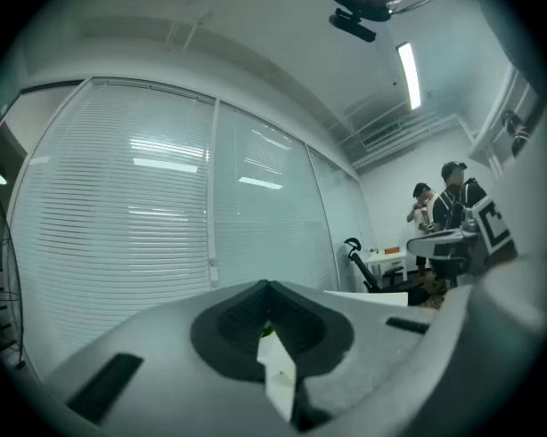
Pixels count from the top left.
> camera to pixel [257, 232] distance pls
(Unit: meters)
Approximately 0.765 m.
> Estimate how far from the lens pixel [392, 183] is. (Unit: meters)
Approximately 2.616 m.
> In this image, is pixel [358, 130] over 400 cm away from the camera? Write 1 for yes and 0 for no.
0
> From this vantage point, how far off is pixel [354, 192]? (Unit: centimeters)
Approximately 236.7 cm.
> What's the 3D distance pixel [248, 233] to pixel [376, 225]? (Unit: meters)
Approximately 3.290 m.
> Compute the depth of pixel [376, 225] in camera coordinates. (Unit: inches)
Approximately 108.4 in.
